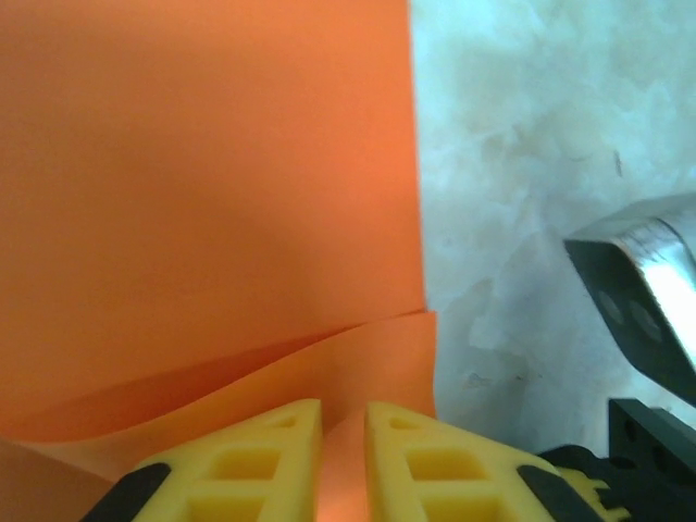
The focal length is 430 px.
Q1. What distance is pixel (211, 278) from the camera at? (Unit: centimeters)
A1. 7.9 centimeters

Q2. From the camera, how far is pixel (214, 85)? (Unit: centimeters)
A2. 7.5 centimeters

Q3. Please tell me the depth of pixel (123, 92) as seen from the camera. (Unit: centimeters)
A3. 6.8 centimeters

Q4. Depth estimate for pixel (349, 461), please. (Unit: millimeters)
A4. 103 millimeters

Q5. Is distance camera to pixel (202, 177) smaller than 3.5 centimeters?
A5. no

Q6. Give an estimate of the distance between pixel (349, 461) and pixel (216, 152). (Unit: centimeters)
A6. 7.6 centimeters

